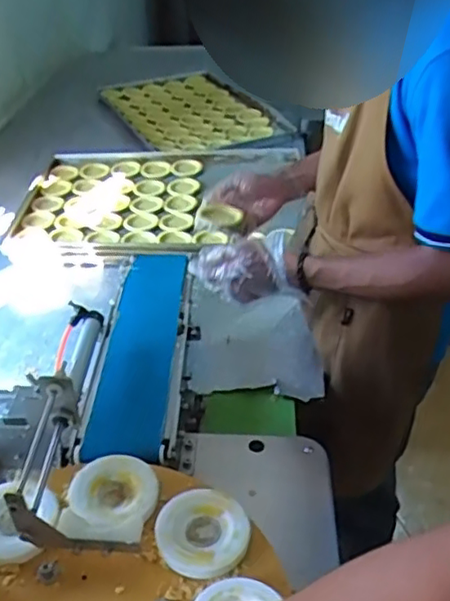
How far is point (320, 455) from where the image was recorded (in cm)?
82.2

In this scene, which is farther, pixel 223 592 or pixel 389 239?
pixel 389 239

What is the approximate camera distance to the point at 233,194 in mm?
993

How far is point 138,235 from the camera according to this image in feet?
4.009

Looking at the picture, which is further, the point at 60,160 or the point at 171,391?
the point at 60,160

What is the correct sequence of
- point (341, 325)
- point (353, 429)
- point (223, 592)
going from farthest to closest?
point (353, 429)
point (341, 325)
point (223, 592)

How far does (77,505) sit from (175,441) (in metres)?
0.149

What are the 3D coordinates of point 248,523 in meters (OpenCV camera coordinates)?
(0.025, 0.238, 0.661)

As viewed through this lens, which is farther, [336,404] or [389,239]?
[336,404]

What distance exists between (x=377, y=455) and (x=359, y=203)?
1.573 feet

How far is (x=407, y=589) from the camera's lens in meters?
0.373

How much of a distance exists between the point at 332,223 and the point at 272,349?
25.2 cm

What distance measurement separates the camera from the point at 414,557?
38.4cm

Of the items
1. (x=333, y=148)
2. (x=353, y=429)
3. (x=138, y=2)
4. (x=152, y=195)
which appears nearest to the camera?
(x=333, y=148)

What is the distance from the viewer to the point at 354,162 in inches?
29.97

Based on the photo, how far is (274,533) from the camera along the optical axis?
2.542 feet

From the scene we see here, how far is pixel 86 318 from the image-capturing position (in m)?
0.859

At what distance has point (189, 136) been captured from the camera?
5.334 ft

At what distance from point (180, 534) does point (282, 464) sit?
0.212 metres

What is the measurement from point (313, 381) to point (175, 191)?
0.575 meters

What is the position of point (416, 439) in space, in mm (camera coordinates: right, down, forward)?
(575, 420, 1906)

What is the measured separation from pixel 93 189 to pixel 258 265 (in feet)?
2.017

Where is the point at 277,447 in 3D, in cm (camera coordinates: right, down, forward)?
(6.9, 19.4, 83.0)
